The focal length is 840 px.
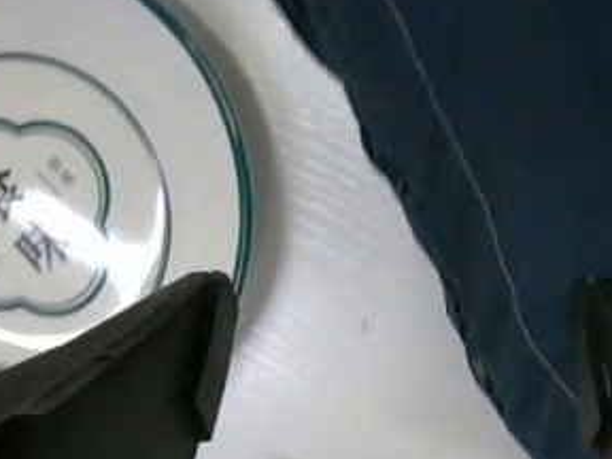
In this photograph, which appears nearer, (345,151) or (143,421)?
(143,421)

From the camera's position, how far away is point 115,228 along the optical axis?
0.309 meters

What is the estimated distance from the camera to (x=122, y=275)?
0.312 m

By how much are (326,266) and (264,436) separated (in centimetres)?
6.7

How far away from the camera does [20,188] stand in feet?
1.045

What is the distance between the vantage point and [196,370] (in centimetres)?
13.9

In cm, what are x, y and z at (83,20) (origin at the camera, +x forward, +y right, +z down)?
(29.3, -7.4, -7.1)

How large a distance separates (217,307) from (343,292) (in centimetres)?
13.8

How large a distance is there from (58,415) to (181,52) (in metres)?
0.206

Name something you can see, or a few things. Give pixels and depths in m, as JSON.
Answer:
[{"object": "plate", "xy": [9, 183], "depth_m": 0.320}]

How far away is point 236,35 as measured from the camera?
0.925ft

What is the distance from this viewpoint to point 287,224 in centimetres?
29.0

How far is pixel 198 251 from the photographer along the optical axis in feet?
0.974

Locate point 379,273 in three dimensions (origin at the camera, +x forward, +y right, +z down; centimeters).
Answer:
(28.3, 2.5, 1.4)

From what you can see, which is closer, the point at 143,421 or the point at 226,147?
the point at 143,421

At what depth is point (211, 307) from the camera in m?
0.148

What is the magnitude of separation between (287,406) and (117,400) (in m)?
0.199
